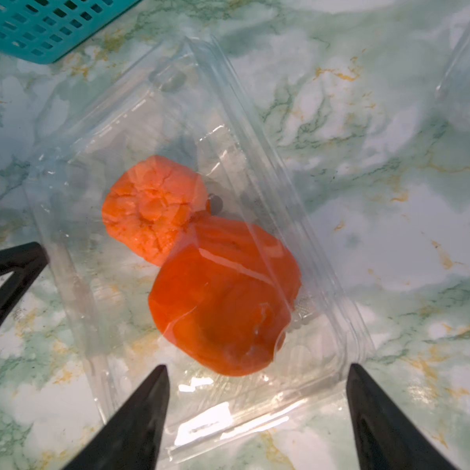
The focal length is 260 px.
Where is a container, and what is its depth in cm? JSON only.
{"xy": [177, 110], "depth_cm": 20.5}
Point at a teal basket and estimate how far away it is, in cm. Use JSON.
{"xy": [30, 28], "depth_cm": 19.9}
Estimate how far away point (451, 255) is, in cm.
15.5
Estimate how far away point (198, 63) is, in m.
0.203
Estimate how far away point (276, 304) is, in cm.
13.1
